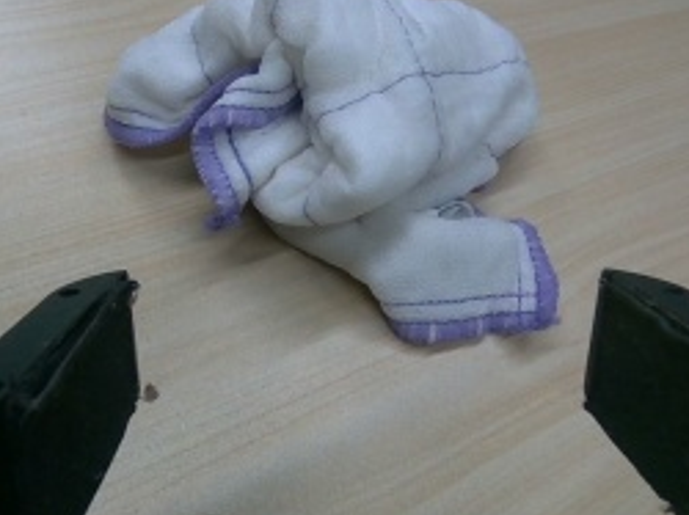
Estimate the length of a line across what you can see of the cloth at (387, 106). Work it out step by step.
Actual size ≈ 9.0 cm
Edge pixels: (304, 248), (449, 1)
Apparent size = √((449 − 304)² + (248 − 1)²) = 286 px
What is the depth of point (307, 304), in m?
0.168
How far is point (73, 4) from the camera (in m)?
0.238
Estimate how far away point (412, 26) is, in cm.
16.8
